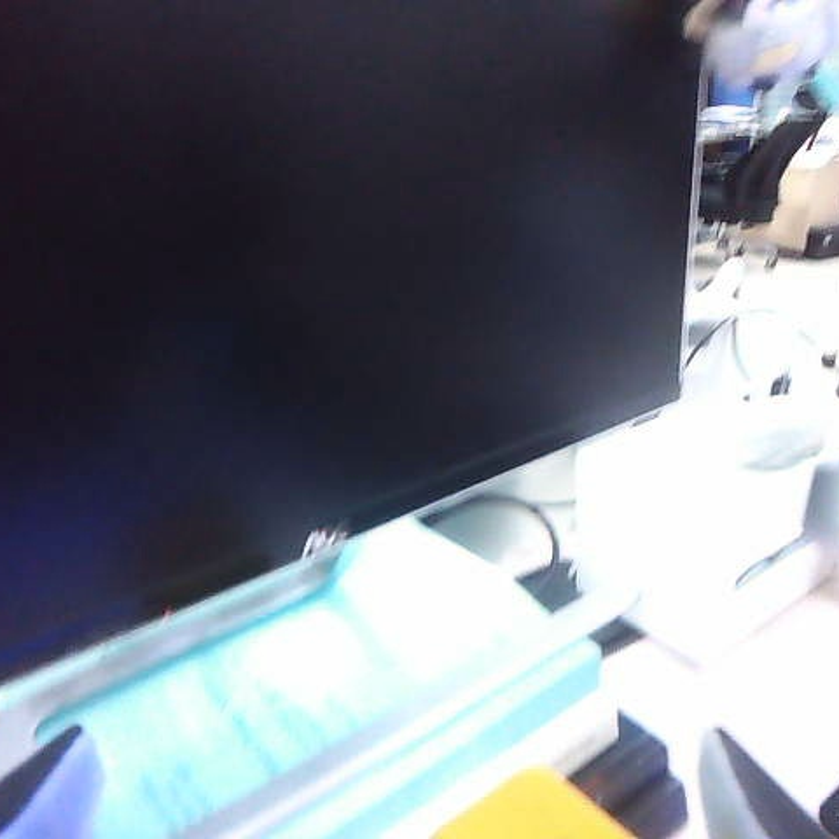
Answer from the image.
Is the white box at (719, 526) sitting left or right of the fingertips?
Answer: Right.
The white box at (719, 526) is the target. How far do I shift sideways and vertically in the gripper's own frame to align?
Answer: Move the gripper 15.9 centimeters right and 21.5 centimeters down.
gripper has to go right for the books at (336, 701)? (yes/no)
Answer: no
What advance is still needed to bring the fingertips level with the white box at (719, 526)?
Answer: 33.5 centimeters or so.
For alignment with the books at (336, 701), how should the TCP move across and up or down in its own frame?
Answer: Aligning the claw with the books at (336, 701) in the gripper's frame takes 5.7 centimeters left and 22.4 centimeters down.
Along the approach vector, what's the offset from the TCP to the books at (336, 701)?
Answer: Around 20.4 centimeters to go.
